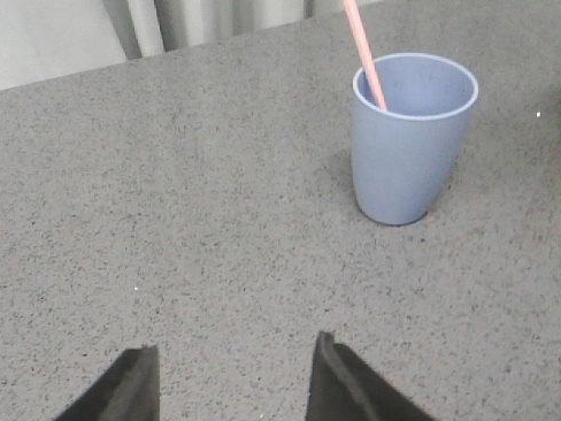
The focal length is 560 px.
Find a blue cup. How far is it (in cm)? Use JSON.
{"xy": [406, 146], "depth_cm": 36.0}
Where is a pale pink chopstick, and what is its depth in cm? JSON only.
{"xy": [373, 83], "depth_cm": 38.3}
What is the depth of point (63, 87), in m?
0.601
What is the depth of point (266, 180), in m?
0.479
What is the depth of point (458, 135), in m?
0.363
